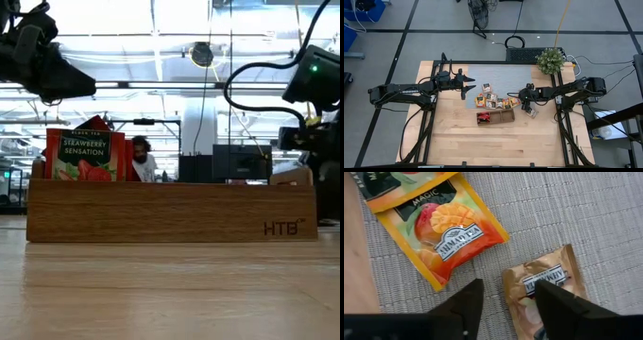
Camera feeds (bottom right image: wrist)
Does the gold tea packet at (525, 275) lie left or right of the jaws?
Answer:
I'd say right.
